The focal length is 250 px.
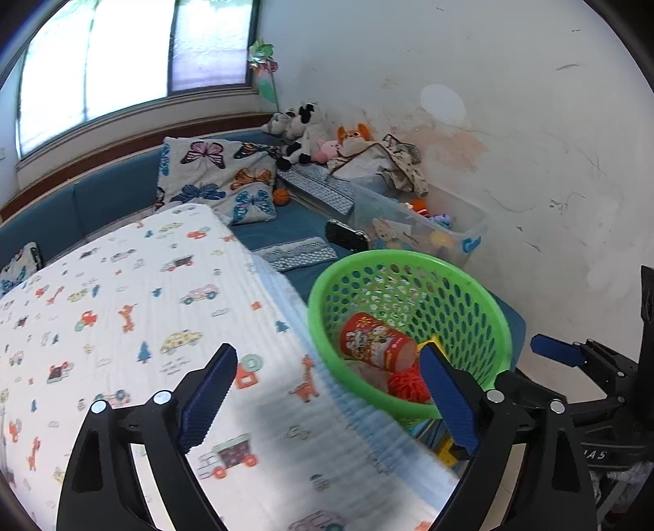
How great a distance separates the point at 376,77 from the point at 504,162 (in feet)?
2.16

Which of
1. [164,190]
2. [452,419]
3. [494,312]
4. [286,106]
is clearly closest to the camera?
[452,419]

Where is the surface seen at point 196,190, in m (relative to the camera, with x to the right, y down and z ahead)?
(-0.573, -0.388, 0.961)

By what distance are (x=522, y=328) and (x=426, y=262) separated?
25.02 inches

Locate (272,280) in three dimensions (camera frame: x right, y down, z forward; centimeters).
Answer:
(-7.0, 0.3, 32.4)

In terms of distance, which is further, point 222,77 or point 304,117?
point 222,77

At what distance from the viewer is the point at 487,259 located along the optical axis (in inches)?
31.22

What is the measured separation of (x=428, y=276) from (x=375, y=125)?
88.3 cm

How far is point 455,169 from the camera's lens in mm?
772

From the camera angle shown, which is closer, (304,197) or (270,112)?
(304,197)

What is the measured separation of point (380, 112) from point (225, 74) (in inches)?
56.34

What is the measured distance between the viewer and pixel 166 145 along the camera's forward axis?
0.87m

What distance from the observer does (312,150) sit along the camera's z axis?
3.663 ft

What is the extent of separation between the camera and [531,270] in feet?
2.16

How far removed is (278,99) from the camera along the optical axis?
1.36 metres

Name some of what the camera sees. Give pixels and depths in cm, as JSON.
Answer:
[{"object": "car-and-giraffe printed quilt", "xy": [123, 310], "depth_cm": 25.2}]

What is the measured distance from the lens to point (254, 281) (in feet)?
1.04

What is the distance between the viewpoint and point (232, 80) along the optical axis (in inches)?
56.91
